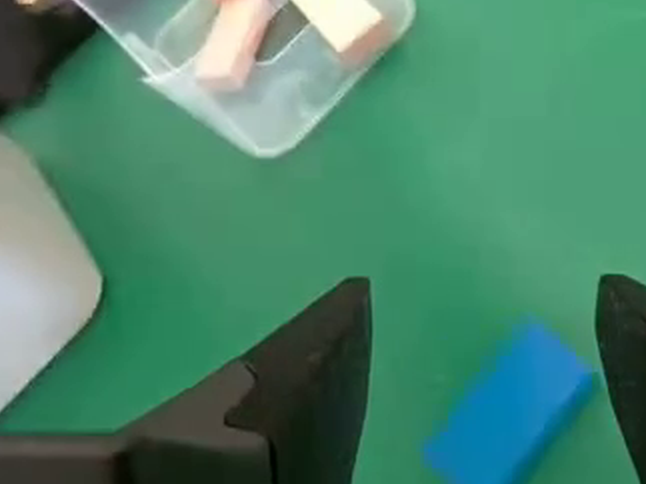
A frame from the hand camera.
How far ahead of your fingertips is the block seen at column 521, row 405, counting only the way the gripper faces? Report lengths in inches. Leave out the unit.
3.2
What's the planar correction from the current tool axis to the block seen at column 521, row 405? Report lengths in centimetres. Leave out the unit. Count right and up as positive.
+2.3, -8.7
